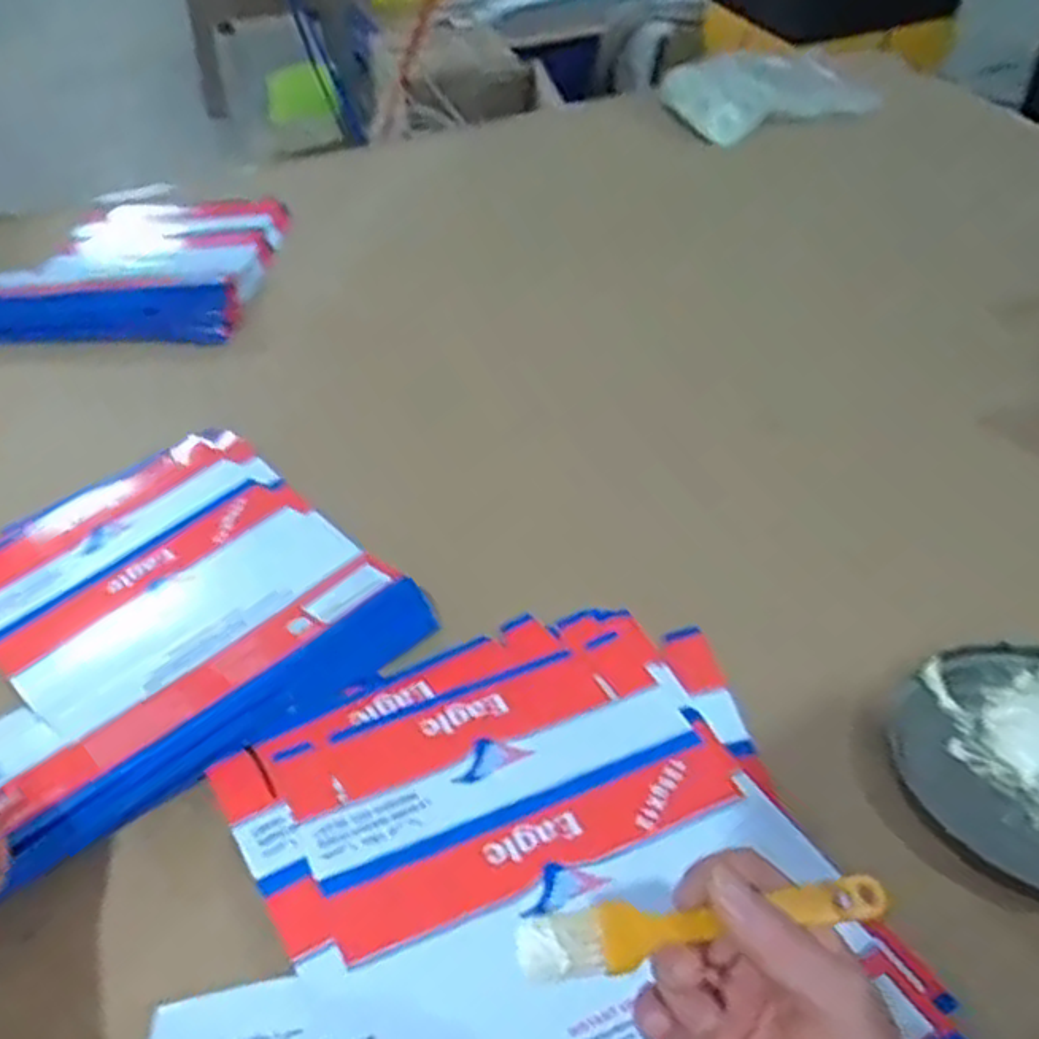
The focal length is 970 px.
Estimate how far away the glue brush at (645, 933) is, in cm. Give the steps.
Opposite edges: (516, 947), (888, 910)
Real size across the view ≈ 13.1 cm
Size in pixels = sqrt((888 - 516)^2 + (947 - 910)^2) = 374 px
Depth = focal length * real size / size in pixels = 970 * 13.1 / 374 = 34.0 cm
